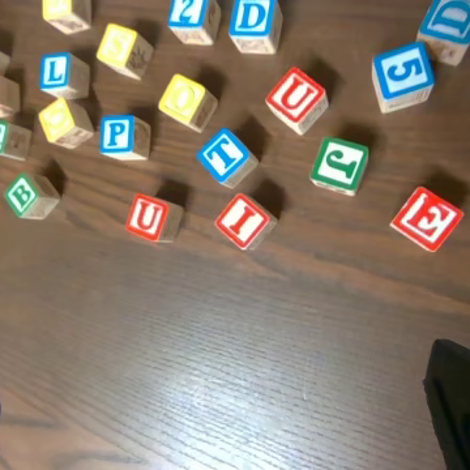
Which way would a fan aimed from the light-wood cube @ <124, 52> at the red-lettered cube @ <428, 217> push the air, left or right as seen by the camera?
Options: left | right
right
Suppose the arm on whichever side of the frame is closer handles the light-wood cube @ <124, 52>. Is that the right-side arm?
Options: no | yes
no
Moving the red-lettered cube @ <428, 217> away from the photo's centre by pulling: which side is the puller on, right or left?
Options: left | right
right
